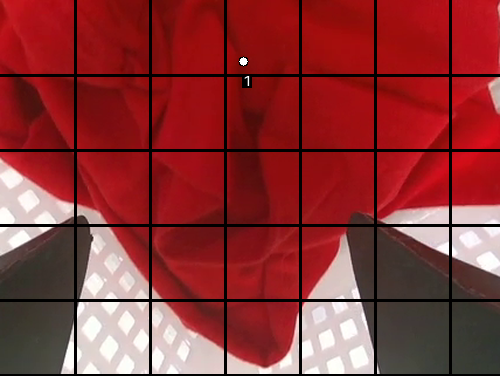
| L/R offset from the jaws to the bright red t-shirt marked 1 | Right: 0.3 inches |
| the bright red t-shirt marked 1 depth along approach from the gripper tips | 1.3 inches |
